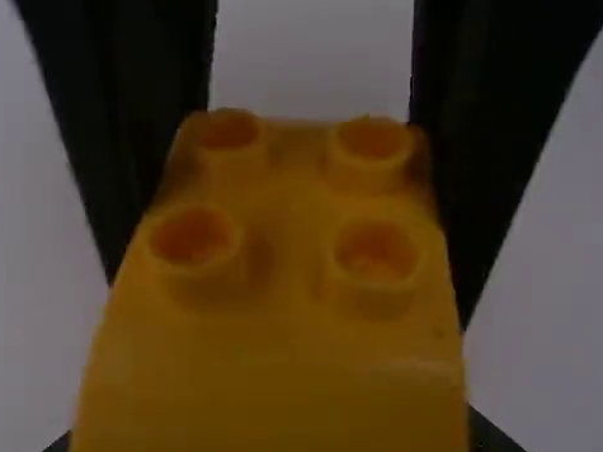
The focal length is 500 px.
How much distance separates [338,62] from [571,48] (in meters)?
0.142

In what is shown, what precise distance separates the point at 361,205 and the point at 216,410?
2.5 centimetres

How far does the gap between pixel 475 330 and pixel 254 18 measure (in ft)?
0.461

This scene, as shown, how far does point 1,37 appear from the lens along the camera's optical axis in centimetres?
17.5

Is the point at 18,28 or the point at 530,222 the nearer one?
the point at 530,222

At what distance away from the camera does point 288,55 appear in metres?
0.179

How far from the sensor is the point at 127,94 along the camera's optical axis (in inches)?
1.98

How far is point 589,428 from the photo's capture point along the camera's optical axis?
105mm

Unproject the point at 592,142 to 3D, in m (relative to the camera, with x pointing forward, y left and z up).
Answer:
(0.162, -0.092, 0.026)

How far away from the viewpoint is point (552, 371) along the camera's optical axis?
11.3 cm

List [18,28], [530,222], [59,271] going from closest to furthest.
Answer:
[59,271] < [530,222] < [18,28]

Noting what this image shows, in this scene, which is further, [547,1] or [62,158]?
[62,158]

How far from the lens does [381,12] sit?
0.200m

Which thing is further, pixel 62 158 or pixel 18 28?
pixel 18 28

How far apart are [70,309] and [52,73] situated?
0.082 meters

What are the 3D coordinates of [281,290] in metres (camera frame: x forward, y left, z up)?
(0.047, 0.002, -0.006)

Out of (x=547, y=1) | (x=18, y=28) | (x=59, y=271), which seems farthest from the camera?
(x=18, y=28)

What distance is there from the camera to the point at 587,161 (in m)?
0.156

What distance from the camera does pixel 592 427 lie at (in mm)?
105

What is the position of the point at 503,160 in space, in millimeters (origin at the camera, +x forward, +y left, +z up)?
(48, -19, 6)

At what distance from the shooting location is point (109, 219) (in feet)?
0.174

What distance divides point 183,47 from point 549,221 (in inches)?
4.43
